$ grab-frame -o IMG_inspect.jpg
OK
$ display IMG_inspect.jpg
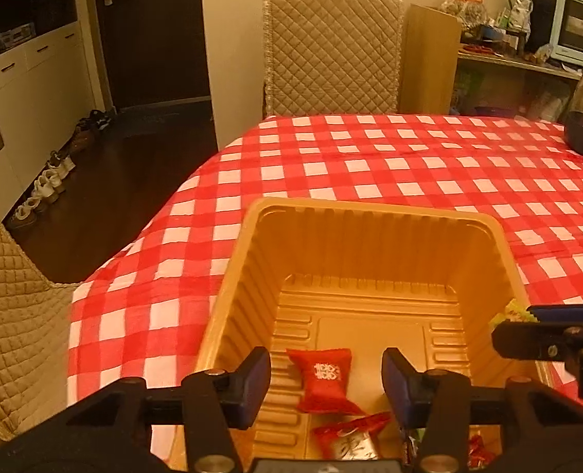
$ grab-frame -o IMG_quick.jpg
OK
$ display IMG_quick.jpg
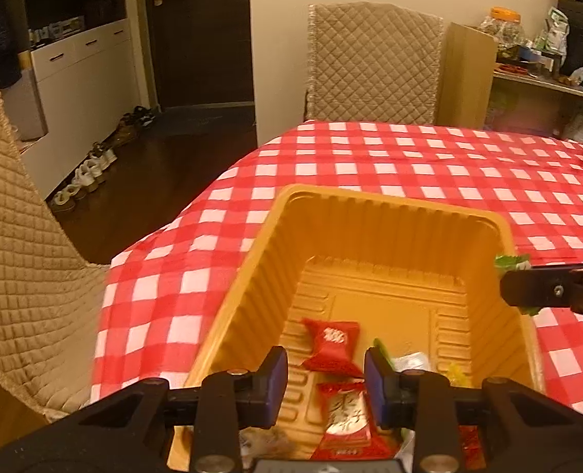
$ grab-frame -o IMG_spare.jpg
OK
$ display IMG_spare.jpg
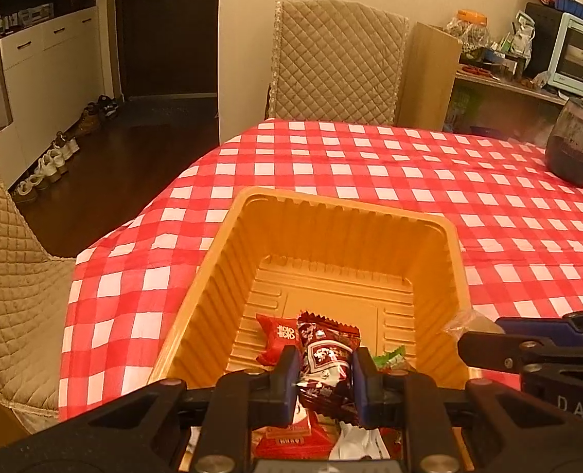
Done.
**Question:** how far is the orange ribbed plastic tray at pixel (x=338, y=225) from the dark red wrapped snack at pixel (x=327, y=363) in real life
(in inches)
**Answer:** 10

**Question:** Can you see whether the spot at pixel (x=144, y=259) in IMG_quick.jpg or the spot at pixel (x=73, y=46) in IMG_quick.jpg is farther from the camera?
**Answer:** spot at pixel (x=73, y=46) in IMG_quick.jpg

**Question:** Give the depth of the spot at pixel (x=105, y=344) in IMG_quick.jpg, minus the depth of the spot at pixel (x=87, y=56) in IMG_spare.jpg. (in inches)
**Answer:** -80

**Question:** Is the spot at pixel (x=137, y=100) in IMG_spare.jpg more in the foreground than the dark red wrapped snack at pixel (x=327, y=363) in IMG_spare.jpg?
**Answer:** Nope.

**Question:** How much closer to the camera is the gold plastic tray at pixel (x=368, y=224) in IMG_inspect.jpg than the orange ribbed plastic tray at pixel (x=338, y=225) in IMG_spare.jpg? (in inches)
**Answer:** 2

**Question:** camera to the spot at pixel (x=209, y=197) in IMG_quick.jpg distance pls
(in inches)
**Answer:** 19

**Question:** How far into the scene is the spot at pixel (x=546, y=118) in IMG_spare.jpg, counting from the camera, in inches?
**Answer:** 48

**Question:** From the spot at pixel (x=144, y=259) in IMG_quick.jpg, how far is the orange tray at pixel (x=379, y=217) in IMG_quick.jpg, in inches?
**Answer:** 10

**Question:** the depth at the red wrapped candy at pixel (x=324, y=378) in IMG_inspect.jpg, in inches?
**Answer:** 9

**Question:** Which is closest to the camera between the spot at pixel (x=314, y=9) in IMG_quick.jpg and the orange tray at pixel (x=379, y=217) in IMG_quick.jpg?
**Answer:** orange tray at pixel (x=379, y=217) in IMG_quick.jpg

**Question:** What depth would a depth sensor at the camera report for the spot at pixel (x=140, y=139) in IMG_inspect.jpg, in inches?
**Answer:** 97

